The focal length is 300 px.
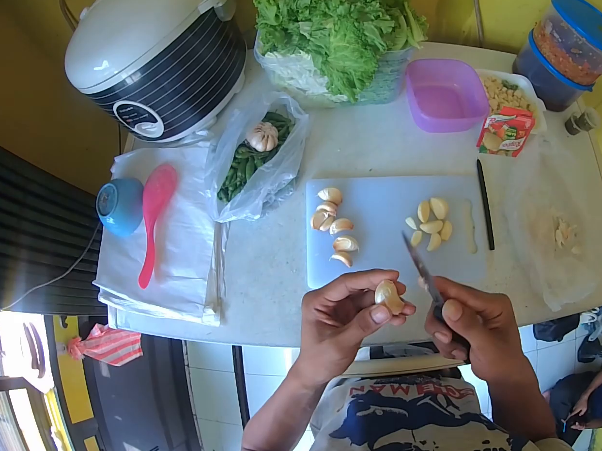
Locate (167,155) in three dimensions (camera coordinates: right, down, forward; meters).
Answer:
(-0.228, -0.113, 0.454)

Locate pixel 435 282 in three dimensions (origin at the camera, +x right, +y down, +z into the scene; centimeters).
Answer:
(10.3, 4.5, 21.0)

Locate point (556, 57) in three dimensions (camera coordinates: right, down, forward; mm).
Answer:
(376, -267, 274)

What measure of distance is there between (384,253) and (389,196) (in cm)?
7.8

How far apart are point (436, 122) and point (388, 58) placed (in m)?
0.141

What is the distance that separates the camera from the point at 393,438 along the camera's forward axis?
21.6 cm

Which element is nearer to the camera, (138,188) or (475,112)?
(475,112)

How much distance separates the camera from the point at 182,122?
1.369ft

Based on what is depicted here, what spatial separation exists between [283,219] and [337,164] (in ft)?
0.355

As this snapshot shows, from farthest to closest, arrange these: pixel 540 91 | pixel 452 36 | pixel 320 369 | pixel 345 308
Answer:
pixel 452 36 → pixel 540 91 → pixel 345 308 → pixel 320 369

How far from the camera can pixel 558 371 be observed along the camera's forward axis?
2.965ft

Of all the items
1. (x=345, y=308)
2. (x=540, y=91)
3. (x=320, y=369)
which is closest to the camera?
(x=320, y=369)

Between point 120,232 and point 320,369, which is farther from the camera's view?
point 120,232

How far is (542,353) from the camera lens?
1.027 metres

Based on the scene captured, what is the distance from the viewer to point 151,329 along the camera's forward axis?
415mm

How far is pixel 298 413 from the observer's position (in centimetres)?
29.6

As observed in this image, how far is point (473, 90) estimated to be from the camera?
364 millimetres

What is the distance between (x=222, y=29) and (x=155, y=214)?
0.282m

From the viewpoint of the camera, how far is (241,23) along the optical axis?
0.396 meters

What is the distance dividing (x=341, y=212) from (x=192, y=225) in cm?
22.1

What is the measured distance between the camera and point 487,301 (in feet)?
0.678

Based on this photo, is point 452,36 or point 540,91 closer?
point 540,91

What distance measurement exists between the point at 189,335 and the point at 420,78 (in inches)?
20.91
